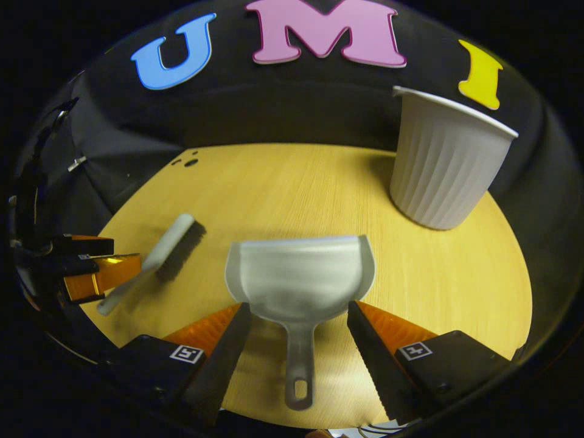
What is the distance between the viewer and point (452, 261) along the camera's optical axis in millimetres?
226

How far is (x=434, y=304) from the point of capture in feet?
0.614

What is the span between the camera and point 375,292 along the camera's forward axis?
219mm

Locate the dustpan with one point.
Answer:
(300,277)

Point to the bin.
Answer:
[444,164]

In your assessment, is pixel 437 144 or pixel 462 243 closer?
pixel 437 144

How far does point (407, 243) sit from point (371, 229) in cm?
6.4

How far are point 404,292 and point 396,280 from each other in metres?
0.023

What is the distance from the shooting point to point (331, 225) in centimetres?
30.7

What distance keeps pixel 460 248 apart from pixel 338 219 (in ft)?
0.765

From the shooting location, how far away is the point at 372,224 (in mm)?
298

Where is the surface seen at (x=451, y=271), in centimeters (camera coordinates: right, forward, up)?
(24.7, 21.4, -9.1)

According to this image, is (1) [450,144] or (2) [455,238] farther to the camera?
(2) [455,238]

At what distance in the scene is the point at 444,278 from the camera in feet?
0.686

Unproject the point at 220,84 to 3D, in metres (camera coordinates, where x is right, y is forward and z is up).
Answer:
(-0.173, 0.332, 0.367)

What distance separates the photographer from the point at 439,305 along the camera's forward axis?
0.184 meters

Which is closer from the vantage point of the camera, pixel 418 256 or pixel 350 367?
pixel 350 367

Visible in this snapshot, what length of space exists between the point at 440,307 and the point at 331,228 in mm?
222

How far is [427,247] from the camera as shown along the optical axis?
0.253 m
